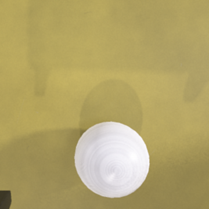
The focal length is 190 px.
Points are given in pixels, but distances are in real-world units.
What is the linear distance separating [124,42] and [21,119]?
0.103m

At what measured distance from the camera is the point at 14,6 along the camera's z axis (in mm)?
147

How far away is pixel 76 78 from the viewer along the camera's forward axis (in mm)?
154

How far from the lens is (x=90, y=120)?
156mm

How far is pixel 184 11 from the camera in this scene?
16.2 centimetres

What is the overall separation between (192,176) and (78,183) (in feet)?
0.293

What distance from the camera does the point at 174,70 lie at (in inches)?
6.39

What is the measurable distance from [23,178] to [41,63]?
0.096 m

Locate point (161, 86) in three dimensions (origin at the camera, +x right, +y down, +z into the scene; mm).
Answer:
(44, -14, 161)

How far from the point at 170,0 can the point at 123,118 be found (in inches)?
3.87

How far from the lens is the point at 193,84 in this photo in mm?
164

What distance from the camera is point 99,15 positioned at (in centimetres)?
15.5

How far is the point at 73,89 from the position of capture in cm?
15.4

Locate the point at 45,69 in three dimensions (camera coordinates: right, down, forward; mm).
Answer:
(-48, -28, 151)

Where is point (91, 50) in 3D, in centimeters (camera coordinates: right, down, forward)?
(-1.1, -4.3, 15.5)

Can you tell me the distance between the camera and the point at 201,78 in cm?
16.5
